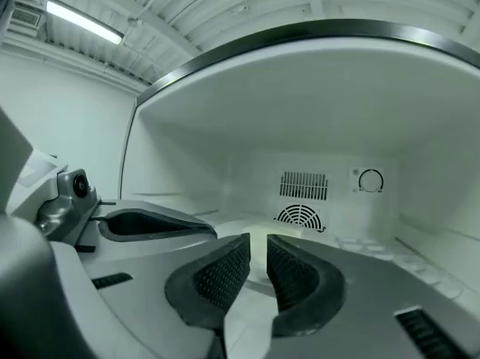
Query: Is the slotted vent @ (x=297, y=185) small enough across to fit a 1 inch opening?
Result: No
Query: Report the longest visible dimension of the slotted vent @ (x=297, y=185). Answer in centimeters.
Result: About 9.3 centimeters
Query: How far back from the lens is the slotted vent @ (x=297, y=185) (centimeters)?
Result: About 26.2 centimeters
